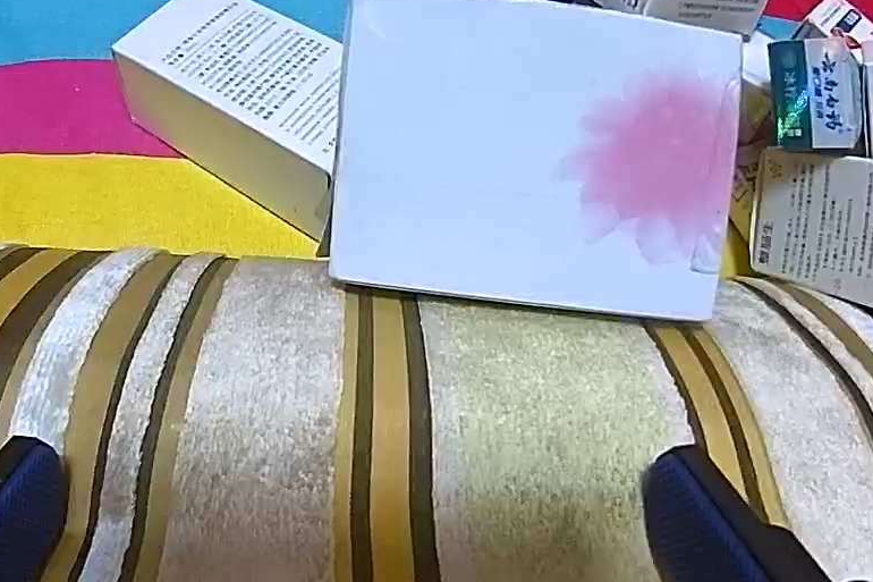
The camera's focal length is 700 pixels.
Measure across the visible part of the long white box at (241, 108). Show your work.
Actual span ≈ 5.2 cm
Edge pixels: (200, 166), (302, 24)
Span in the image = sqrt((302 - 200)^2 + (166 - 24)^2) = 175 px
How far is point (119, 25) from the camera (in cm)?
25.0
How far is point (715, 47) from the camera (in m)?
0.134
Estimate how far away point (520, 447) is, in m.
0.112
